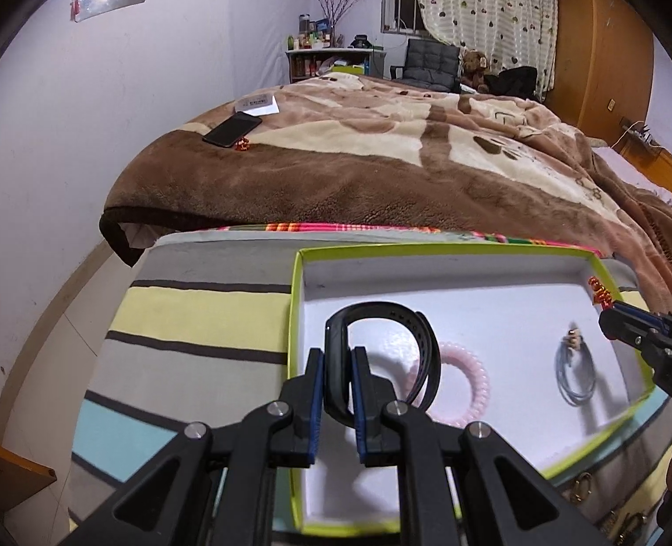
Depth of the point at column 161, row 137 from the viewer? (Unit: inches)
The depth is 19.4 inches.
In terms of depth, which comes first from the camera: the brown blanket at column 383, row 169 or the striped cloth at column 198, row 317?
Looks like the striped cloth.
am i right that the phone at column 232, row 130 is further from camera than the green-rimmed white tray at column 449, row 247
Yes.
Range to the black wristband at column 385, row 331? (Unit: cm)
The camera is 16.1 centimetres from the black wristband at column 385, row 331.
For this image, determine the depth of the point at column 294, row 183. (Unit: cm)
It's about 39.4 centimetres away.
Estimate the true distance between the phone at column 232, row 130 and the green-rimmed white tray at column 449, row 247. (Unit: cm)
Close to 57.9 centimetres.
